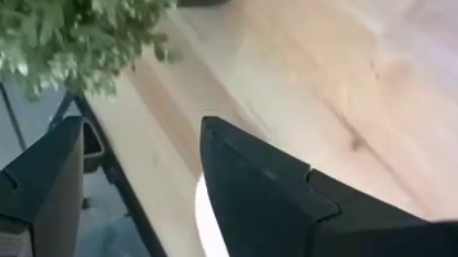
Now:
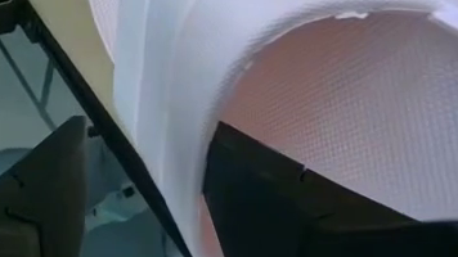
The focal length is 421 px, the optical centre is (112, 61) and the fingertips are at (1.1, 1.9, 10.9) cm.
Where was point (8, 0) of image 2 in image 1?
[100, 151]
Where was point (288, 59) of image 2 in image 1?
out of view
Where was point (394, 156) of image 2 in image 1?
out of view
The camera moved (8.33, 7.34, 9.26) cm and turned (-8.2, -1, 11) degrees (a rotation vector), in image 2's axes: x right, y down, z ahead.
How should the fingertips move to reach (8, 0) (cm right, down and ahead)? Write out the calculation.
Same point in image 1: (100, 151)
Lens distortion: small
With the camera's turn undone = (100, 151) rotated by (8.2, 1, -11) degrees = (119, 90)
Shift in x = 119 - 8 = 111 px
Pixels from centre = 119 - 112 = 7 px
Depth = (focal length * move right - pixels from centre * move ahead) / shift = (421 * 8.33 - 7 * 9.26) / 111 = (3506.93 - 64.82) / 111 = 3442.11 / 111 = 31.0 cm
Right of the camera = (x - centre x) * depth / focal length = (8 - 112) * 31.0 / 421 = -7.7 cm
Down from the camera = (y - centre y) * depth / focal length = (0 - 61) * 31.0 / 421 = -4.5 cm
From the fingertips = (right, down, depth) - fingertips = (-7.7, -4.5, 31.0) - (1.1, 1.9, 10.9) = (-8.8, -6.4, 20.1) cm
Between the fingers? no
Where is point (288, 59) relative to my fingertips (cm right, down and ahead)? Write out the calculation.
Same point in image 1: out of view, so can't triangulate
Depth ≈ 13.1 cm
Right of the camera = (x - centre x) * depth / focal length = (288 - 112) * 13.1 / 421 = 5.5 cm
Down from the camera = (y - centre y) * depth / focal length = (59 - 61) * 13.1 / 421 = -0.1 cm
From the fingertips = (right, down, depth) - fingertips = (5.5, -0.1, 13.1) - (1.1, 1.9, 10.9) = (4.4, -2.0, 2.2) cm
Between the fingers? no
